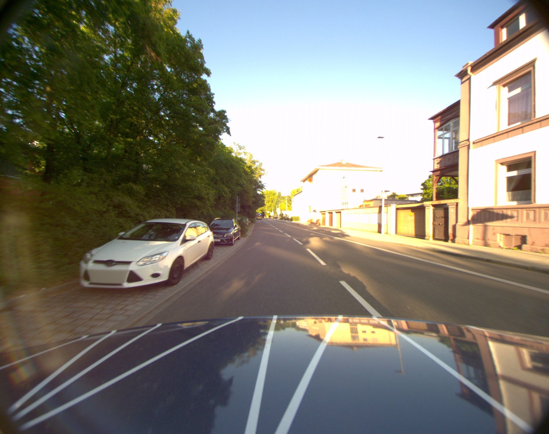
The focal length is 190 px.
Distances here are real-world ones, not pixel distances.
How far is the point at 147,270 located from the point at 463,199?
48.1ft

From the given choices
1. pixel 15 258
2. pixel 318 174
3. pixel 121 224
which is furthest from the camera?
pixel 318 174

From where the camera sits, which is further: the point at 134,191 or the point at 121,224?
the point at 134,191

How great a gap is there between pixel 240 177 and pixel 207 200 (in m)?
12.7

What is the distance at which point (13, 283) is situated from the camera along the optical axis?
3.50 m

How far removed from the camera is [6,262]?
3.78 meters

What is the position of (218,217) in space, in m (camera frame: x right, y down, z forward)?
(-4.02, -0.13, 13.68)

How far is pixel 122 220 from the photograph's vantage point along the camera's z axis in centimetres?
748

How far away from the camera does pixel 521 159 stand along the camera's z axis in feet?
27.2

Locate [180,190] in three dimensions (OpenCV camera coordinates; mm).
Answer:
(-4815, -1457, 9751)

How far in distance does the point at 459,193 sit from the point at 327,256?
360 inches

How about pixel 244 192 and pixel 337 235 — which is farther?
pixel 244 192

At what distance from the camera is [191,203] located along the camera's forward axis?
9663 millimetres

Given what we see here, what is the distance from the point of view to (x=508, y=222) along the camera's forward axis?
8740mm

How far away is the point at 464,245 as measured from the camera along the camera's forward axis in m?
10.4

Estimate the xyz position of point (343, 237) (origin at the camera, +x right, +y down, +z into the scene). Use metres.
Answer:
(5.70, 1.52, 16.29)

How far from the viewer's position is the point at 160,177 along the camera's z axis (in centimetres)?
816

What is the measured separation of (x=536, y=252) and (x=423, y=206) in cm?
619

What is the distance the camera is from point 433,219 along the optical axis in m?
12.6

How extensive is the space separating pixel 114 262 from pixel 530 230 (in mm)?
14301

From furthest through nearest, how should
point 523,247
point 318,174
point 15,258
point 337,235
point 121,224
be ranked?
point 318,174, point 337,235, point 523,247, point 121,224, point 15,258

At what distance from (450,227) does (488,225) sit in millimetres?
1852

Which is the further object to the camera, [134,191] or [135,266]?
[134,191]
